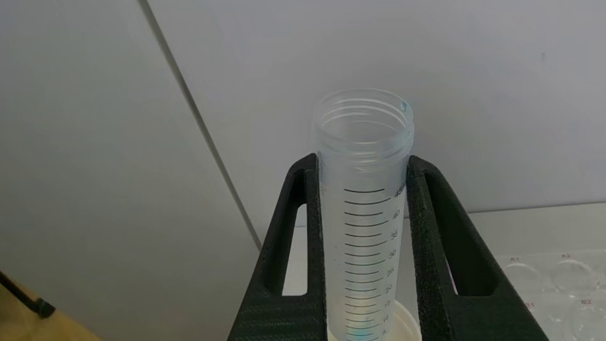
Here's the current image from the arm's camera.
How much distance separates the camera from the point at [119, 273]? (in centimetres)
Answer: ~59.6 cm
How much distance separates the camera from the point at [119, 129]? (in centimetres)
Answer: ~36.6 cm
How much distance separates the camera from the point at [184, 32]? (in centimetres)
Answer: ~28.6 cm
How much distance separates the camera from the point at [405, 75]? (in centimetres)
Answer: ~29.9 cm
How much distance separates the camera from the point at [216, 138]? (in centimetres)
Answer: ~35.8 cm
How much distance separates the camera from the point at [177, 75]? (in centimetres)
Answer: ~31.5 cm
